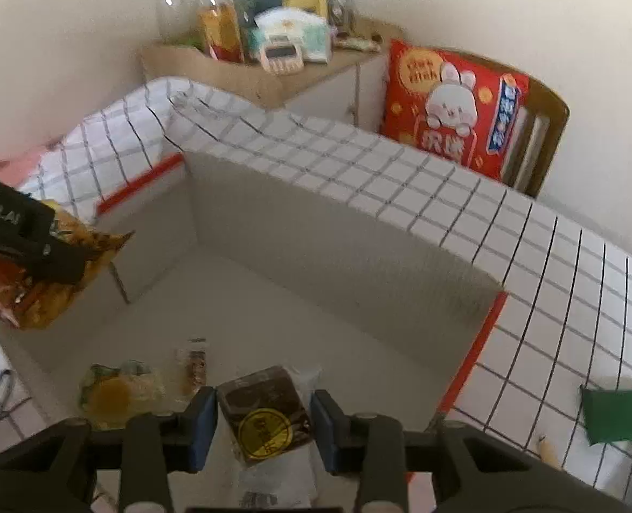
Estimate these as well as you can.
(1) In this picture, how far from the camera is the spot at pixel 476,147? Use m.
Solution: 0.906
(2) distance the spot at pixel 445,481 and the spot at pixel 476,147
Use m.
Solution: 0.966
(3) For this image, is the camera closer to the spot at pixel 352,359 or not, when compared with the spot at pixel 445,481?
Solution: Nope.
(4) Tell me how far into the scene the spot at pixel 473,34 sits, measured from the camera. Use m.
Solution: 0.871
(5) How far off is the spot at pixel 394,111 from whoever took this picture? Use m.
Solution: 0.959
